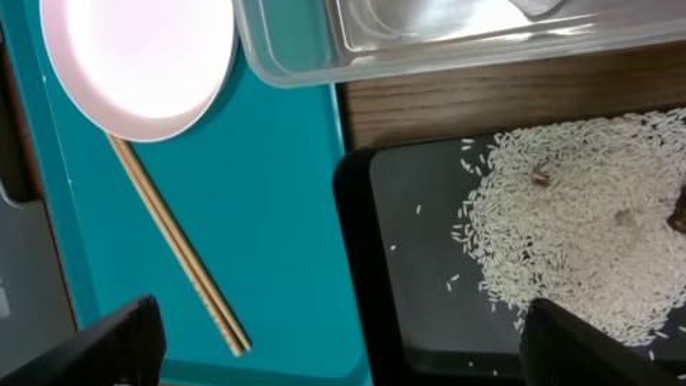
1. How do I get my jaws over to the white round dish at [135, 3]? Need all three directions. Round it.
16 cm to the left, 3 cm up and 30 cm forward in the hand's frame.
2. What's the distance from the claw tips to the chopstick? Round it.
About 33 cm.
